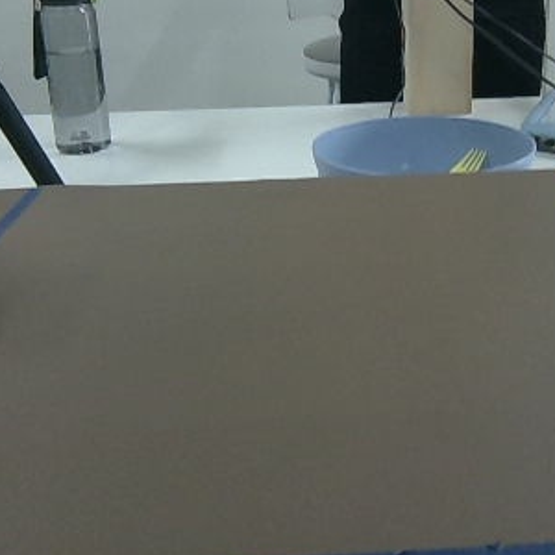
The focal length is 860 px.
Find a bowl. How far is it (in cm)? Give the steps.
Position in the image: (402, 145)
Edge pixels: (313, 146), (533, 146)
Apparent size = 533 − 313 = 220 px
Real size ≈ 19.6 cm
Depth = focal length × real size ÷ apparent size = 860 × 19.6 ÷ 220 = 76.6 cm
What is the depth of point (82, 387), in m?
0.38
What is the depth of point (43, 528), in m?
0.30
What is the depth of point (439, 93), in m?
1.23
